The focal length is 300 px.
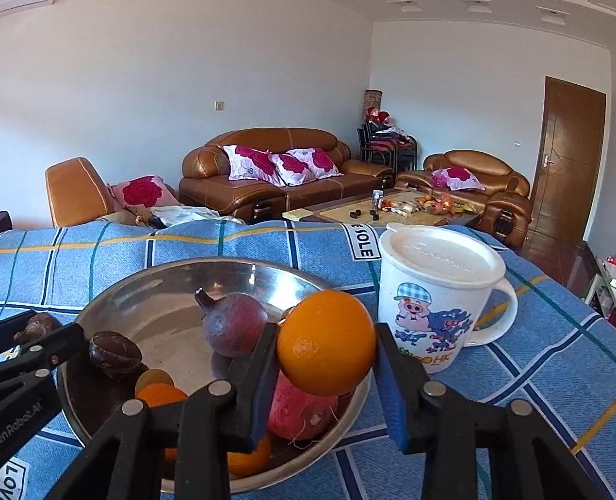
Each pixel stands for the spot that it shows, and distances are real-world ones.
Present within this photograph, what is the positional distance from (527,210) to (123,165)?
12.269 ft

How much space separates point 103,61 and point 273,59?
181.6 cm

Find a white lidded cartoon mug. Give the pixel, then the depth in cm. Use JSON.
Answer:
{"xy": [440, 293], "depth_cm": 17.4}

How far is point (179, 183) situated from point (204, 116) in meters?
0.673

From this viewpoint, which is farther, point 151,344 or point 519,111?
point 519,111

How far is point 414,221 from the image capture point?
156.5 centimetres

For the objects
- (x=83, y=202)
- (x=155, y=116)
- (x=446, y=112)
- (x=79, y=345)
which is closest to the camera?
(x=79, y=345)

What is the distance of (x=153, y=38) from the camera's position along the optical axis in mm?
1801

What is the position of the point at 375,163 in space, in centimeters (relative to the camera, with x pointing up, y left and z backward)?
(114.6, -88.4, -375.4)

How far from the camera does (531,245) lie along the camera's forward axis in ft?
8.936

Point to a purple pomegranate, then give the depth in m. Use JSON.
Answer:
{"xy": [235, 324], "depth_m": 0.202}

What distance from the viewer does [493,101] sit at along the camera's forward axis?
298.6 cm

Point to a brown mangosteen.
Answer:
[38,324]

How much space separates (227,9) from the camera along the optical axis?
2149mm

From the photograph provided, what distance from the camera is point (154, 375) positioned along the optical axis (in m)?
0.167

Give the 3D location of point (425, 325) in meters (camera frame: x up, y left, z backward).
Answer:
(-0.052, -0.081, -0.189)

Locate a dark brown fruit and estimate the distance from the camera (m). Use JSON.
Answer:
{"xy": [115, 351], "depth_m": 0.170}

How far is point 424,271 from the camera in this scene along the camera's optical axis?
177 mm

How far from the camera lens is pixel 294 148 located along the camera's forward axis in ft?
9.791

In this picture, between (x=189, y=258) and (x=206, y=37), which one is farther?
(x=206, y=37)

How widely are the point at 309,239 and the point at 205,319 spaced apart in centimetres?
14.4

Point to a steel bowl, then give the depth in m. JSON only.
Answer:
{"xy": [151, 289], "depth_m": 0.257}
